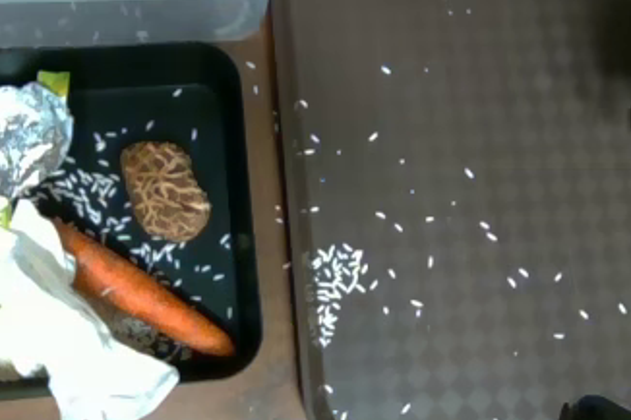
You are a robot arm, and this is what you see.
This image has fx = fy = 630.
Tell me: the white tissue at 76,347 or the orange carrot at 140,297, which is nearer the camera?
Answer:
white tissue
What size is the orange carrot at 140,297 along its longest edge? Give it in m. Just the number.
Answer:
0.104
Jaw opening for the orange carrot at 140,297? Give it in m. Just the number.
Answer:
0.025
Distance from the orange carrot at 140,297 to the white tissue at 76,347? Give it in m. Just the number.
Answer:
0.055
